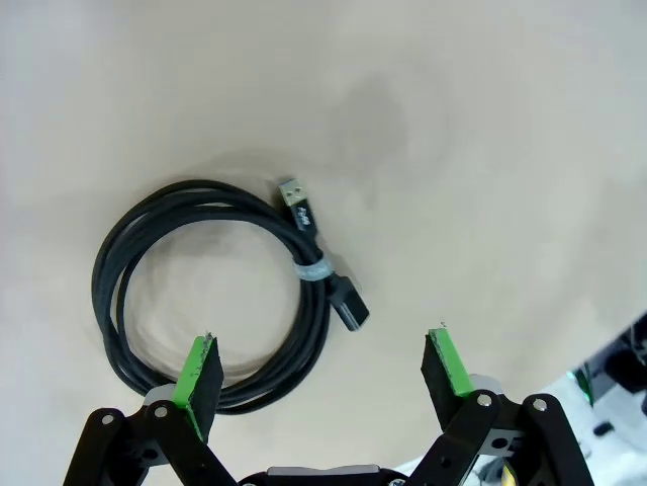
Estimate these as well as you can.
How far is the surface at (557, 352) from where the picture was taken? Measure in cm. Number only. 32.9
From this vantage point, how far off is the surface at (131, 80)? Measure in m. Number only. 0.156
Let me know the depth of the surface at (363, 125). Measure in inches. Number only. 7.7
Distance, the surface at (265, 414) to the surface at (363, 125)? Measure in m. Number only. 0.210
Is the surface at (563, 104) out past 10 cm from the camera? yes
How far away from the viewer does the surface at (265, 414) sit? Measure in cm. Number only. 25.2
